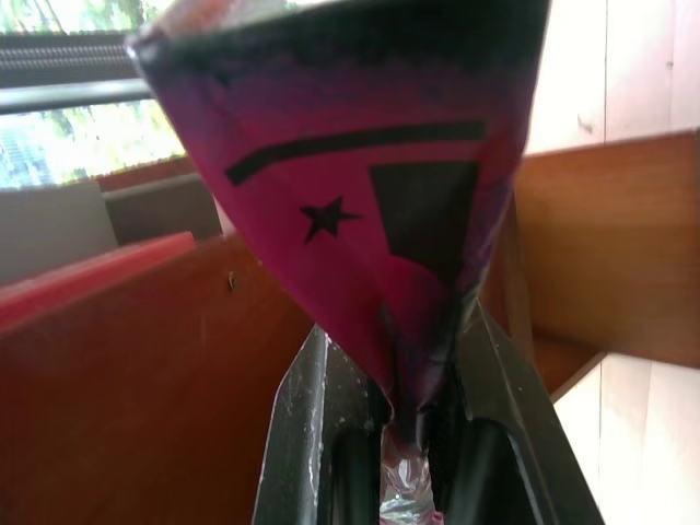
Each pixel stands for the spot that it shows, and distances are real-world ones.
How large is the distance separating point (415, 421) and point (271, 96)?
52 millimetres

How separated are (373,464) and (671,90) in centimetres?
32.6

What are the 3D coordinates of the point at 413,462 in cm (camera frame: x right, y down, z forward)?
(1.2, 3.6, 7.7)

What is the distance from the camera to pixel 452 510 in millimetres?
68

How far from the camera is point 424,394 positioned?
6.4 cm

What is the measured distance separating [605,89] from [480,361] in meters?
0.318

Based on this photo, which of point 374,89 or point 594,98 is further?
point 594,98

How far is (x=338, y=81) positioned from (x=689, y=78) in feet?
1.056

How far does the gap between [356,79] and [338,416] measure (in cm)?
4.4

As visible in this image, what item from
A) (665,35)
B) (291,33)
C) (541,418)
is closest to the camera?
(291,33)

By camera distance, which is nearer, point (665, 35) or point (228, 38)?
point (228, 38)

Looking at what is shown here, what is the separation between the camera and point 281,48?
1.65 inches

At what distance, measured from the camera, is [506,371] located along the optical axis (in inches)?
2.65

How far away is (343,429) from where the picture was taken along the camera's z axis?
60mm

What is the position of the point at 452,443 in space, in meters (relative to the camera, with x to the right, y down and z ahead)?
(0.015, 0.027, 0.065)

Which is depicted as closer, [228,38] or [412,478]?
[228,38]

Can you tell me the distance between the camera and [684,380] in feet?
1.043

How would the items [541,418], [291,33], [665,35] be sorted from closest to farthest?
[291,33] < [541,418] < [665,35]

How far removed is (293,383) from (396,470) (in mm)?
29

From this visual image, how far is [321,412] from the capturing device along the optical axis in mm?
62

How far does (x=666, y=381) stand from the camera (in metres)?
0.328

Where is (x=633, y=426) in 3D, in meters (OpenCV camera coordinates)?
(0.239, 0.137, 0.358)

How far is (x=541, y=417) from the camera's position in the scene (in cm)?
6.2
